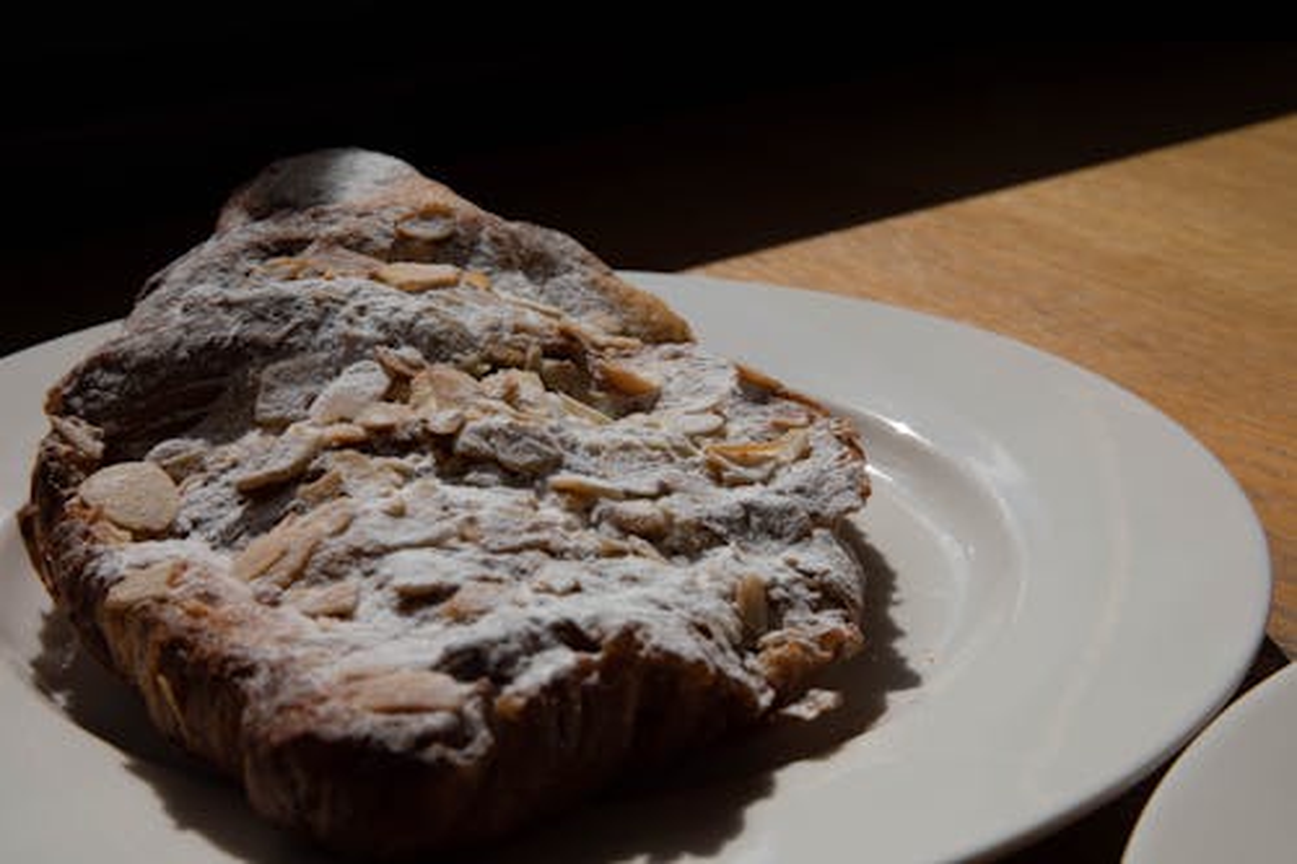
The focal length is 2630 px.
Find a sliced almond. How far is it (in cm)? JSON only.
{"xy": [405, 691], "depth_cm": 37.2}
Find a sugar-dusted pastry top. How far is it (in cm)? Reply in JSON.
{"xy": [434, 494], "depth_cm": 42.1}
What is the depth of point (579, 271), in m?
0.509
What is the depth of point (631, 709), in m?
0.391
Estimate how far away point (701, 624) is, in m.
0.401
